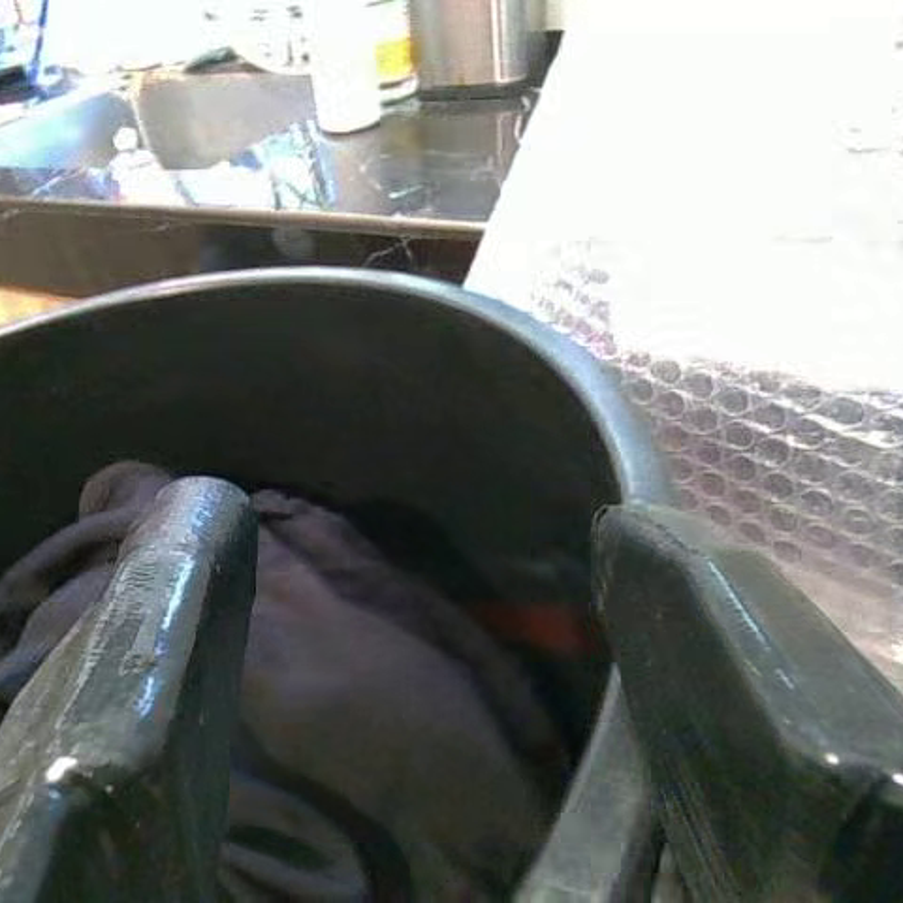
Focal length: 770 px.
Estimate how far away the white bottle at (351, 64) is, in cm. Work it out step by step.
Actual span ~ 5.7 cm
Endpoints: (312, 70), (375, 62)
Span in pixels = sqrt((375 - 312)**2 + (70 - 62)**2) = 64 px
Depth = focal length * actual span / span in pixels = 770 * 5.7 / 64 = 68.6 cm
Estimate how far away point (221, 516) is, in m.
0.088
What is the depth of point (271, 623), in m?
0.194
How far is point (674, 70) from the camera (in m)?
0.205
